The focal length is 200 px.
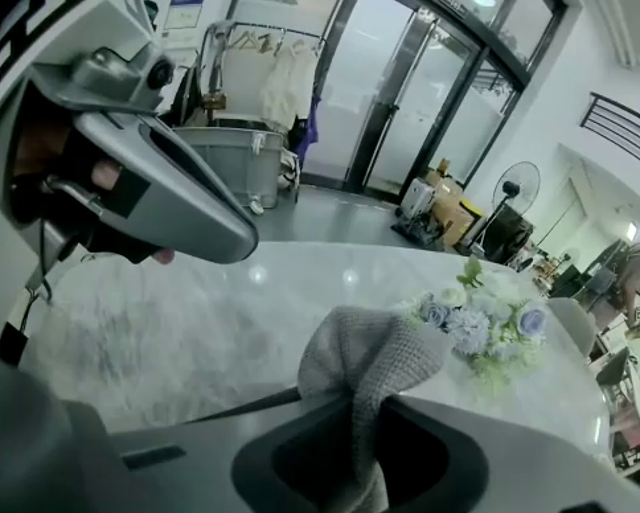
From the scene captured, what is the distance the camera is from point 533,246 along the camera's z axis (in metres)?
2.434

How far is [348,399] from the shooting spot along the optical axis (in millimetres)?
81

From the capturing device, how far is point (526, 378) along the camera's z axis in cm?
17.8

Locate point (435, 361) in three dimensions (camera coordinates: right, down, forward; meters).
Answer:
(0.054, 0.049, 0.075)

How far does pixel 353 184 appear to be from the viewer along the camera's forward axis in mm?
2561

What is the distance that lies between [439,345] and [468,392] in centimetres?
18.7

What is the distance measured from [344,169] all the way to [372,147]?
16.92 inches

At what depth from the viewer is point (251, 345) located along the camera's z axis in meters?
0.182

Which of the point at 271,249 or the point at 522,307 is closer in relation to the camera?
the point at 522,307

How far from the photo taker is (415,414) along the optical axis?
58 millimetres

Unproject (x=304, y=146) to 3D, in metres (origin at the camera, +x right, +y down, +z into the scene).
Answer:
(-0.169, -1.032, 1.839)

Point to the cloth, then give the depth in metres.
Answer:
[364,353], 0.101 metres

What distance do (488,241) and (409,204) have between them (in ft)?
4.754

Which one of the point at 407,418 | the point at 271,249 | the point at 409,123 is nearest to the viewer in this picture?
the point at 407,418

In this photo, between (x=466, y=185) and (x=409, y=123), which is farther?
(x=466, y=185)

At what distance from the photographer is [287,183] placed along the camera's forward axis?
74.34 inches

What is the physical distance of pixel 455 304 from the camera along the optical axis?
20.7 centimetres

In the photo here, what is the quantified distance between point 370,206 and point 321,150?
2.936 feet
